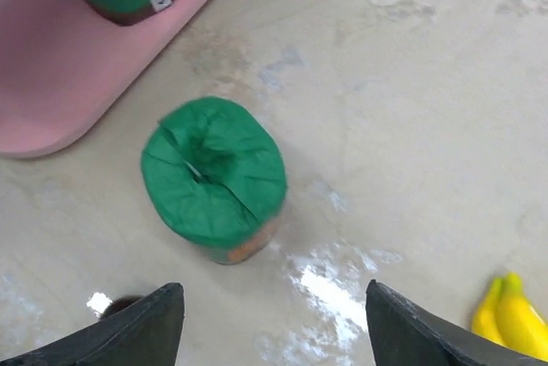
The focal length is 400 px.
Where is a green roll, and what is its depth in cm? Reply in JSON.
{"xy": [214, 174], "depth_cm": 30.5}
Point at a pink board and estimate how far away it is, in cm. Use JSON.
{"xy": [46, 65], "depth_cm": 41.4}
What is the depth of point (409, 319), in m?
0.104
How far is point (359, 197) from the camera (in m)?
0.411
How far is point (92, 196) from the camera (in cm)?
41.5
